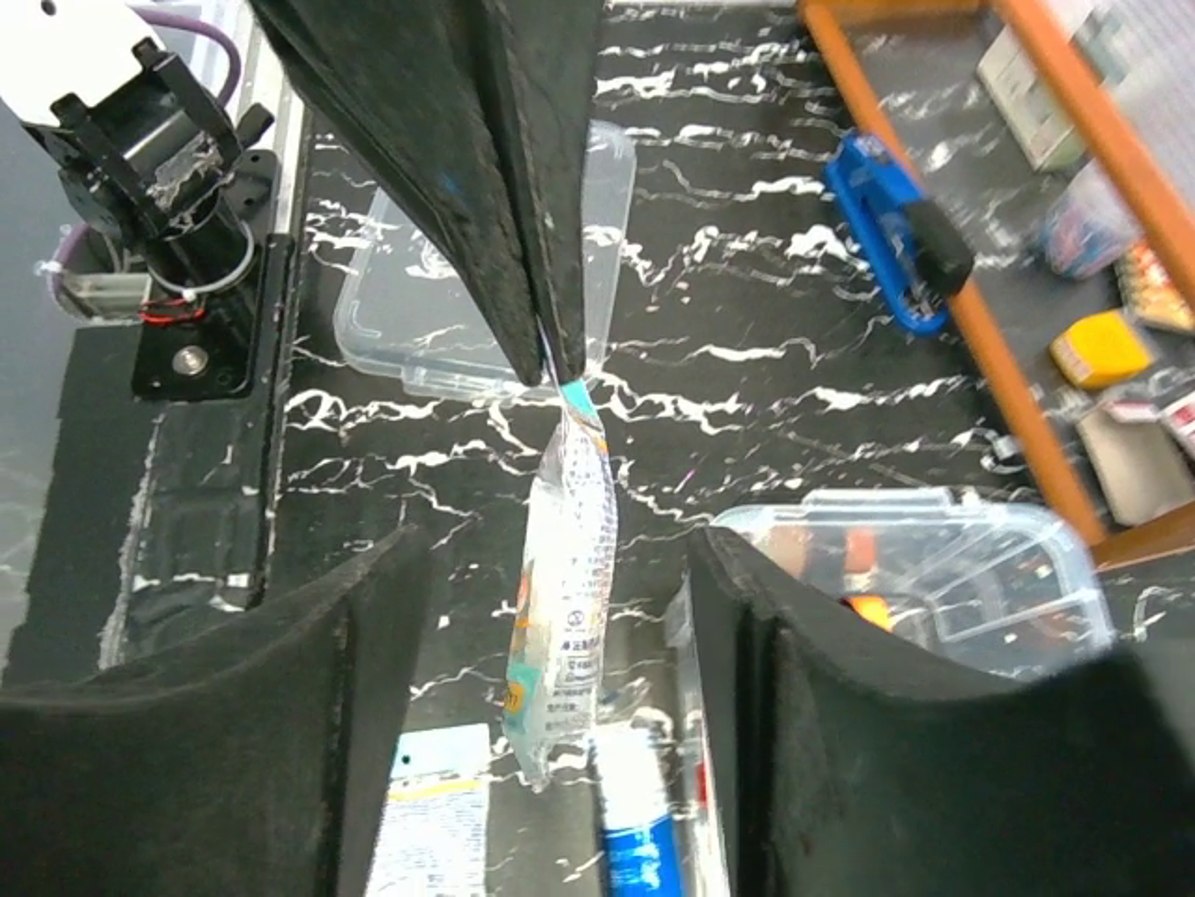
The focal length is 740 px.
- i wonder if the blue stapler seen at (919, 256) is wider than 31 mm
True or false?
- true
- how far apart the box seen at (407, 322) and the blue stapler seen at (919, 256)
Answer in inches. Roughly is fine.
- 13 in
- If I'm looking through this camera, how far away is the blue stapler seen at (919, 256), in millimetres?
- 460 mm
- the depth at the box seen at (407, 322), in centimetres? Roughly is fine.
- 47 cm
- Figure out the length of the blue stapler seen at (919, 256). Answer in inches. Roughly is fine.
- 6 in
